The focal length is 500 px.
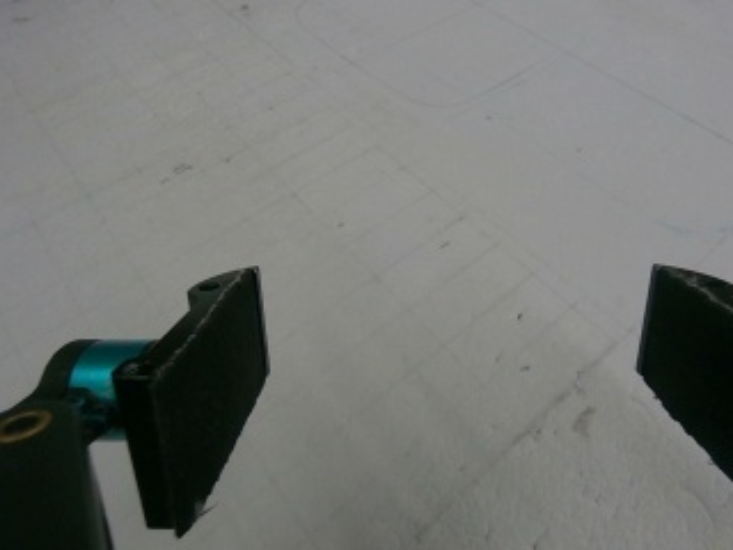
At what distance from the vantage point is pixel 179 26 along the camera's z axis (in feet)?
1.011

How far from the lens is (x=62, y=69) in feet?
0.940

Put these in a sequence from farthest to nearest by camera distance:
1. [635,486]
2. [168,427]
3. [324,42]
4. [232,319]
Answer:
[324,42] → [635,486] → [232,319] → [168,427]

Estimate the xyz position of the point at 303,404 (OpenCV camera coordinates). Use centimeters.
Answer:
(-2.0, 4.2, 16.4)

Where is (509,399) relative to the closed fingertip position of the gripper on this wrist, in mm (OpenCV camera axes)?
(30, 34, 48)

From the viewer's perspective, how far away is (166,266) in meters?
0.201

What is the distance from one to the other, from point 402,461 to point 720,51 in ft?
0.940

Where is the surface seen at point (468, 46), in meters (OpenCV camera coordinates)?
(0.058, -0.130, 0.280)

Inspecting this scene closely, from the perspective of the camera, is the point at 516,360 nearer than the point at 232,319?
No

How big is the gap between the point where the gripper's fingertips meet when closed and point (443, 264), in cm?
8.3

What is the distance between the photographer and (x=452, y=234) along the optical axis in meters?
0.201

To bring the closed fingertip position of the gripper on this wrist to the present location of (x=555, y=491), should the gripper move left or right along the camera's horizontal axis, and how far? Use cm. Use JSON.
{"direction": "right", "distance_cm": 3.9}

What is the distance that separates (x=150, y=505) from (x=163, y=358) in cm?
2.0

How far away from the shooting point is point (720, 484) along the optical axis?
0.140 metres

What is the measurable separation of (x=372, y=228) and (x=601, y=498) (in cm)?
12.6

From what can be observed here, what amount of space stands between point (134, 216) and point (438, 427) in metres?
0.155

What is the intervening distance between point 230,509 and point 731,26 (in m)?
0.361

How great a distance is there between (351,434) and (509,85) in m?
0.197

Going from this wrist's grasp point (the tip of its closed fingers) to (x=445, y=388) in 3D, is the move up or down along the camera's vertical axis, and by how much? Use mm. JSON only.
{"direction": "down", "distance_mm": 31}

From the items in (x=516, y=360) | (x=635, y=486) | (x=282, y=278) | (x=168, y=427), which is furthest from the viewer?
(x=282, y=278)

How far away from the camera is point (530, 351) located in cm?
16.9

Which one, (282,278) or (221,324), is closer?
(221,324)

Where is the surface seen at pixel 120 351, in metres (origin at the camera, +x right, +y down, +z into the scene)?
(-0.038, 0.012, 0.079)

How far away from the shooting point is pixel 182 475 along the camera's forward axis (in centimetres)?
7.2

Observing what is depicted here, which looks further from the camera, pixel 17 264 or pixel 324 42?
pixel 324 42

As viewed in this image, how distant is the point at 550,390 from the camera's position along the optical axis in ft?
0.526

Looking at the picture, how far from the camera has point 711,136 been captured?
226 mm
